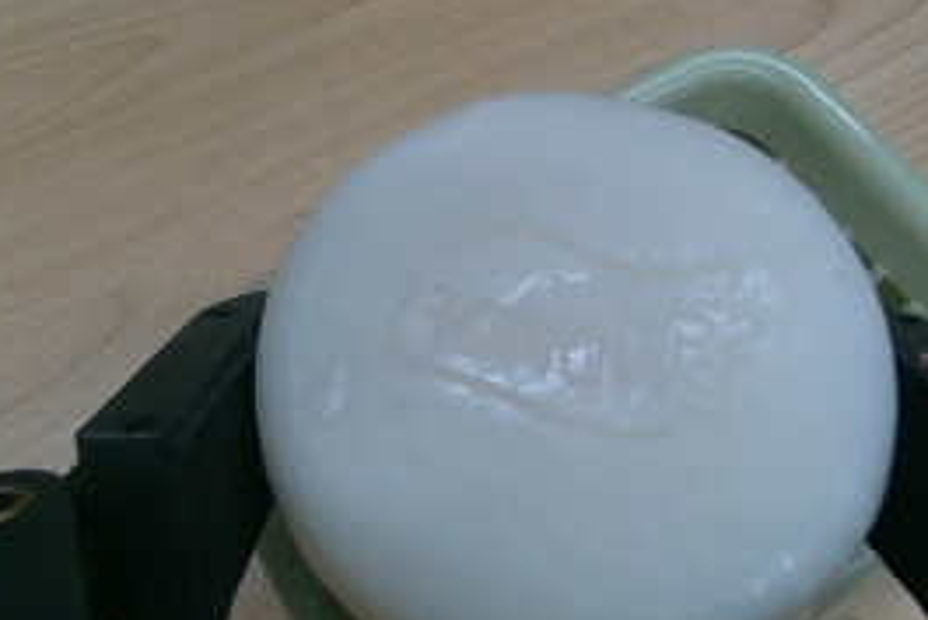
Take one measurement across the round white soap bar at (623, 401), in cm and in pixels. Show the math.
True size ~ 6.0 cm
Opposite edges: (260, 401), (894, 401)
Size in pixels = 894 - 260 = 634 px
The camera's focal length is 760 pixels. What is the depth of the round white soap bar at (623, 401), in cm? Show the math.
Distance from the camera = focal length * true size / size in pixels = 760 * 6.0 / 634 = 7.2 cm
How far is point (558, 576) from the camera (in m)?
0.064
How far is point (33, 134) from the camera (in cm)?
16.7
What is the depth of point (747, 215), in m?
0.075
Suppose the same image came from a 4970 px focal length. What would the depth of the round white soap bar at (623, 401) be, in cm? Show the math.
Distance from the camera = focal length * true size / size in pixels = 4970 * 6.0 / 634 = 47.0 cm
